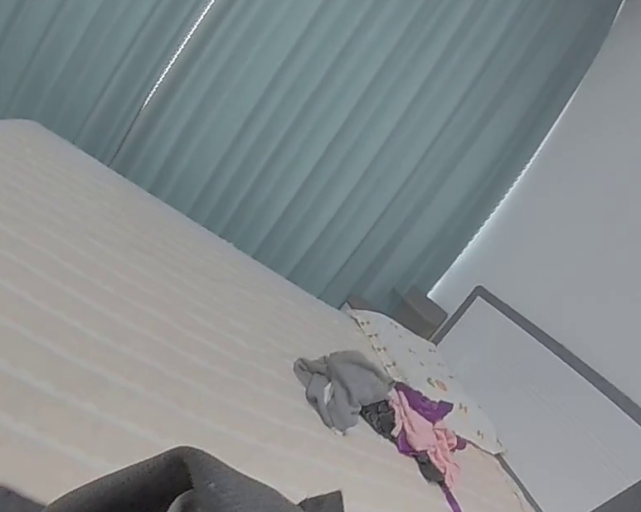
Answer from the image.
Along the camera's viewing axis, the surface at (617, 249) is 149.6 cm out.
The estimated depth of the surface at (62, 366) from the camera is 46.1 cm.
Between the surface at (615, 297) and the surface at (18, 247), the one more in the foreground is the surface at (18, 247).
